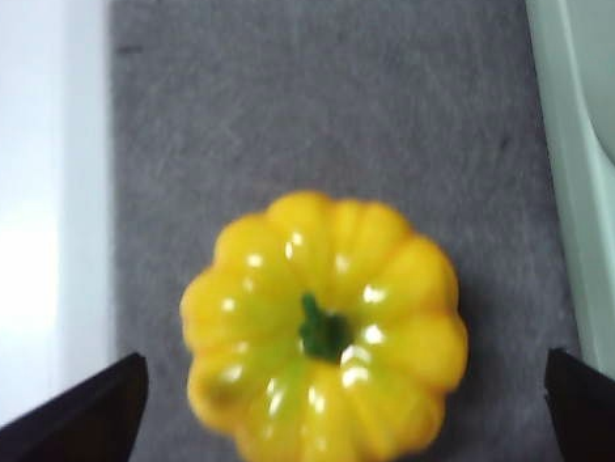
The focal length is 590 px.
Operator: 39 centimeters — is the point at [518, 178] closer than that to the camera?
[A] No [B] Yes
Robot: [B]
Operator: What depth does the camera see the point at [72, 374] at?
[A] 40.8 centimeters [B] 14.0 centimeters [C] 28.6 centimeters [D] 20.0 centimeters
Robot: [D]
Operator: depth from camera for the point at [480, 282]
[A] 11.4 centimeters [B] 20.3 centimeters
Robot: [B]
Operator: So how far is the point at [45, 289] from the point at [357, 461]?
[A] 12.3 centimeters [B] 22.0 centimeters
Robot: [A]
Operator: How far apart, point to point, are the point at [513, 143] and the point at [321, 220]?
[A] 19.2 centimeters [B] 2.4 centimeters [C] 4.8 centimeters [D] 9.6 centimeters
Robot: [D]
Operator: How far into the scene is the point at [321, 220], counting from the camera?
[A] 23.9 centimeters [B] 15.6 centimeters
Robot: [B]
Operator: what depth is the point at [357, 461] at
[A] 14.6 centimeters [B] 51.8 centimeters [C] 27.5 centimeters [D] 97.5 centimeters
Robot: [A]
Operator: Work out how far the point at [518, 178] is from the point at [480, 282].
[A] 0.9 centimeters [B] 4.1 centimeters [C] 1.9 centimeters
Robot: [B]
